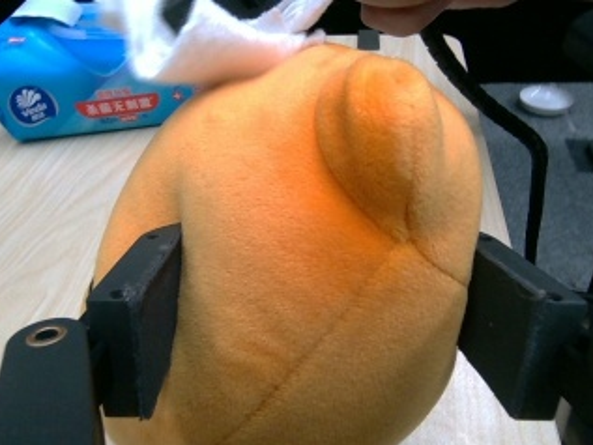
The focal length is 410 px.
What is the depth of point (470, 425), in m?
0.146
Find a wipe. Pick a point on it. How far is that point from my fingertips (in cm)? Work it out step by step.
Where the fingertips would meet: pixel (311, 251), depth ≈ 11.4 cm
Wipe: pixel (223, 49), depth ≈ 9.3 cm
Forward = object depth − fingertip depth = 9.3 − 11.4 = -2.1 cm
Right of the fingertips ≈ -2.2 cm
Down from the fingertips ≈ -4.8 cm
Distance = √(forward² + right² + down²) = √((-2.1)² + (-2.2)² + (-4.8)²) = 5.7 cm
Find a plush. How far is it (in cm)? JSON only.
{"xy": [311, 171], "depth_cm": 7.5}
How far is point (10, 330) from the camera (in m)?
0.195
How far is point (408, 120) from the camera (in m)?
0.066
